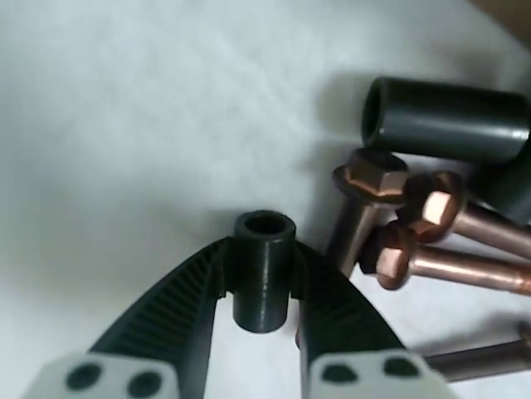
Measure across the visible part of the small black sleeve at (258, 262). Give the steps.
True size ≈ 4.2 cm
Edge pixels: (252, 331), (263, 211)
Apparent size = √((263 − 252)² + (331 − 211)²) = 121 px
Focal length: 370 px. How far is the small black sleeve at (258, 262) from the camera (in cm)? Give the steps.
Distance = focal length × true size ÷ apparent size = 370 × 4.2 ÷ 121 = 12.8 cm
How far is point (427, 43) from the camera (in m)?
0.10
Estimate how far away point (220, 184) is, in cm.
13.0
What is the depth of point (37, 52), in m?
0.11
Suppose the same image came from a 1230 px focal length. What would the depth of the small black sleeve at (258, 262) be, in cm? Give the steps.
Distance = focal length × true size ÷ apparent size = 1230 × 4.2 ÷ 121 = 42.7 cm
